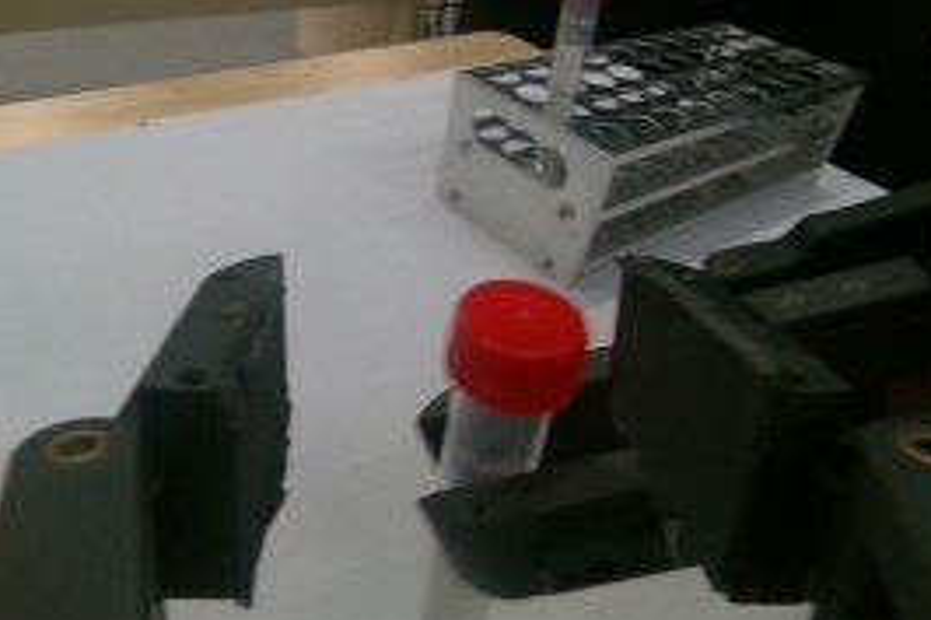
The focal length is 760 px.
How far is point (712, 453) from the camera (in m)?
0.076
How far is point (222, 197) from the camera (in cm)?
40.5
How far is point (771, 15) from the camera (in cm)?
107.3
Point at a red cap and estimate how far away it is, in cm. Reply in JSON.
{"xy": [516, 352], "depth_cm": 11.2}
